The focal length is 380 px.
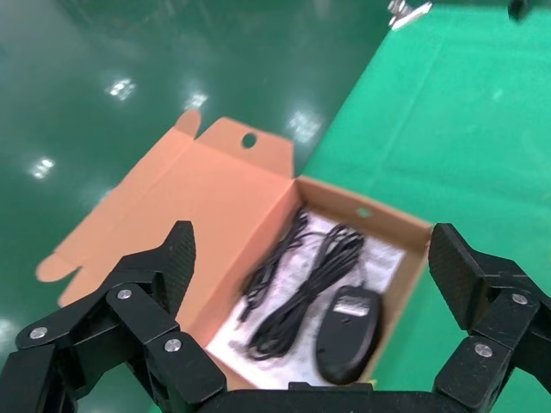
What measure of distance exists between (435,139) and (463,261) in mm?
382

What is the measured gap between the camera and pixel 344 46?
61.7 centimetres

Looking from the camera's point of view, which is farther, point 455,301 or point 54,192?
point 54,192

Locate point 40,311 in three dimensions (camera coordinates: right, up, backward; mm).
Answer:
(-294, -133, -478)

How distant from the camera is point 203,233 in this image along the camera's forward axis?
1.488 feet

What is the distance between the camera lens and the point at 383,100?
52.8cm

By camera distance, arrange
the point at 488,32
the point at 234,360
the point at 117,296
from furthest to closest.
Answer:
the point at 488,32 > the point at 234,360 > the point at 117,296

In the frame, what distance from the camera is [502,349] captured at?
8.1 cm

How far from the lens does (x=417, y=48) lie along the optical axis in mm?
564

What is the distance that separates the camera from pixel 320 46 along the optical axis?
0.63m

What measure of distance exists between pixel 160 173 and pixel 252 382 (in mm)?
306

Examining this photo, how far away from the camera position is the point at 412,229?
372mm

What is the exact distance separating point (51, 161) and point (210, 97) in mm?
293

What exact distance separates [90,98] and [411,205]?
2.056 ft

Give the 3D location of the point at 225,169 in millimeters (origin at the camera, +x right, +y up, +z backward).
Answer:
(-66, 48, -502)

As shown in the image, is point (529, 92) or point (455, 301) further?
point (529, 92)

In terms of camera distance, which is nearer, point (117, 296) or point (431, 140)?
point (117, 296)

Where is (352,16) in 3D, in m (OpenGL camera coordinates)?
(0.135, 0.333, -0.652)

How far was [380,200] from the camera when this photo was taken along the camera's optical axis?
1.460 feet

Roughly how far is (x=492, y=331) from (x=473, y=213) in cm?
35.4

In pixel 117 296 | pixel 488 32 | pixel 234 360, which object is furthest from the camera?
pixel 488 32

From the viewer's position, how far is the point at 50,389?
0.08m

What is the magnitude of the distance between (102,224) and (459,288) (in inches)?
19.13
